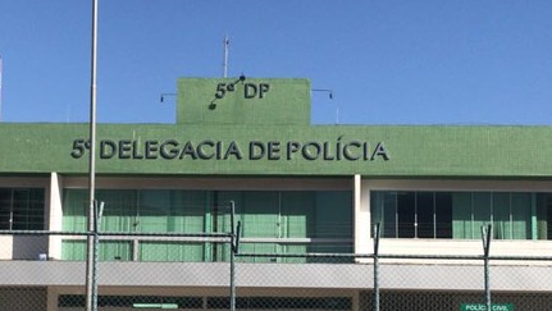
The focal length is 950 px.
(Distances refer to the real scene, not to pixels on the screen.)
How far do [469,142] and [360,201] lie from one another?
13.5ft

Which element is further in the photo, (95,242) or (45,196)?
(45,196)

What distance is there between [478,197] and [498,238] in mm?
1564

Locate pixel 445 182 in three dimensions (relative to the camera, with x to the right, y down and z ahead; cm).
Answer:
(577, 93, 3252)

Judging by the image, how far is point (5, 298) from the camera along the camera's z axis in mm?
30086

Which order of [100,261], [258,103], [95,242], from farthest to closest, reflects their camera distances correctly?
[258,103] > [100,261] > [95,242]

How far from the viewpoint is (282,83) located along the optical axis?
33.5 meters

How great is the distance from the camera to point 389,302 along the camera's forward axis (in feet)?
99.4

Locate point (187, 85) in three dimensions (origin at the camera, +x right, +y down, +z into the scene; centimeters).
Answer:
(-311, -246, 3343)

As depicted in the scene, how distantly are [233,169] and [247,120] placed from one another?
216 cm

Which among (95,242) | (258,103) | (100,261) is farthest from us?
(258,103)

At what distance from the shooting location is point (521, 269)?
28737 mm

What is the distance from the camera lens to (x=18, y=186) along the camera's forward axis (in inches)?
1267

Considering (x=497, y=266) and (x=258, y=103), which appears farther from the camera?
(x=258, y=103)

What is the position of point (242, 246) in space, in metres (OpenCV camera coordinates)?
(-1.12, 3.05, 31.61)

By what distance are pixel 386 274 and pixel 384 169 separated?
528 centimetres

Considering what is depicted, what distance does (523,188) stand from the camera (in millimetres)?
32580

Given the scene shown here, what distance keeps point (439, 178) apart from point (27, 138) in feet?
45.7

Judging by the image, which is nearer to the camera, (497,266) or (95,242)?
(95,242)

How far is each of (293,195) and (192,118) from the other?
4.47m

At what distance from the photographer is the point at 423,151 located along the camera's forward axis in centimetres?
3192

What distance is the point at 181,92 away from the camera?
33401mm

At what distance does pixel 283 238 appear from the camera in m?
32.1
